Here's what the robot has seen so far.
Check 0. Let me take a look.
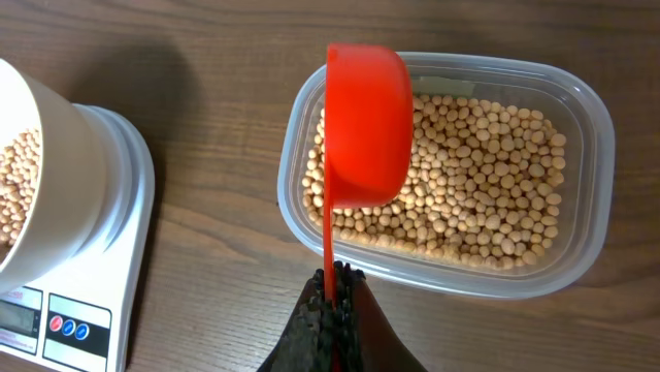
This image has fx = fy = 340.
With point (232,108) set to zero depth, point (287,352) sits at -22.0 centimeters.
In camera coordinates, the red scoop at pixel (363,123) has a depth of 10.1 centimeters.
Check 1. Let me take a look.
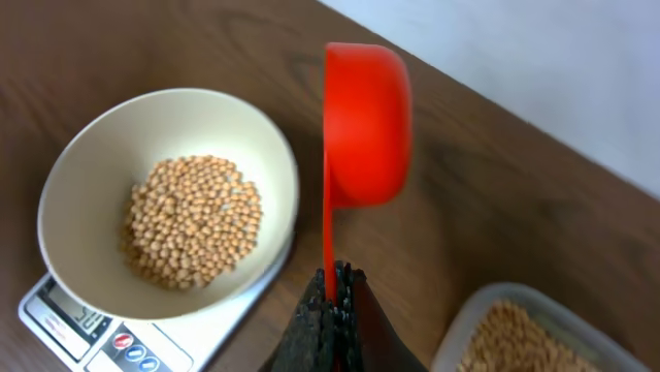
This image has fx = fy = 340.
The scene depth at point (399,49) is 42.3 centimeters.
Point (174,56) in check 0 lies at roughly 30.4 centimeters from the camera.
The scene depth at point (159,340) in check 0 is 26.9 centimeters.
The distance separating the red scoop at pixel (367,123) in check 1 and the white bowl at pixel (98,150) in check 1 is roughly 23.5 centimeters.
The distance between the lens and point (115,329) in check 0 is 25.7 centimeters.
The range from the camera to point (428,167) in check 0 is 19.9 centimeters.
